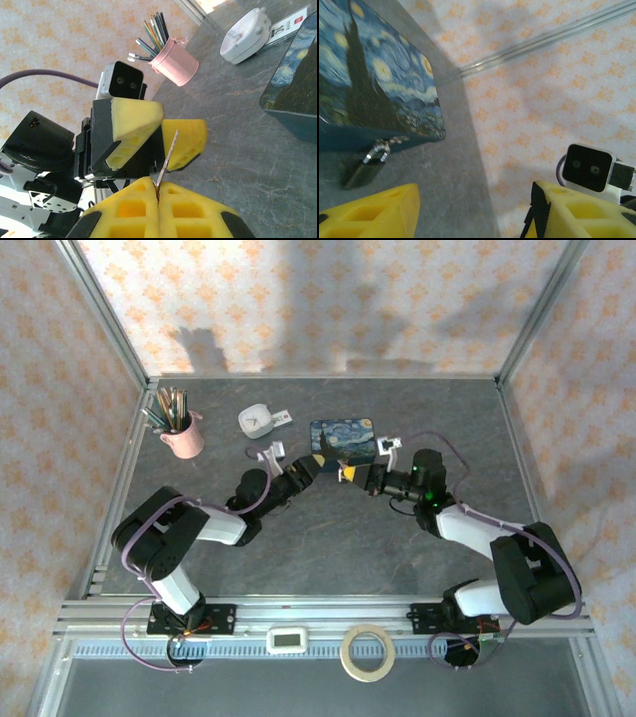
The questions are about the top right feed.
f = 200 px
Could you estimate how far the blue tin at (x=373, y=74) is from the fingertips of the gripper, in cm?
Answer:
approx. 13.3cm
